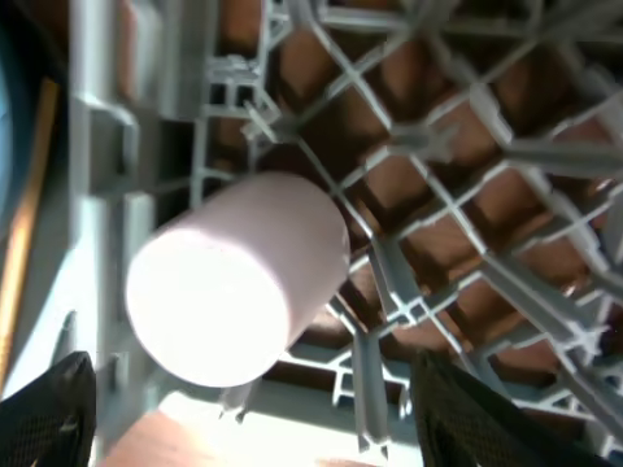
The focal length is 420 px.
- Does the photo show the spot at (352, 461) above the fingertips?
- No
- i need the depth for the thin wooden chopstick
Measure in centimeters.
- 25.6 centimeters
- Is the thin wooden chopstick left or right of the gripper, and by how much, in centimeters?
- Left 14.6 centimeters
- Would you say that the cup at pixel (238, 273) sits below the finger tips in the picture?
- No
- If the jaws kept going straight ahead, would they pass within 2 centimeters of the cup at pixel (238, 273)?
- Yes
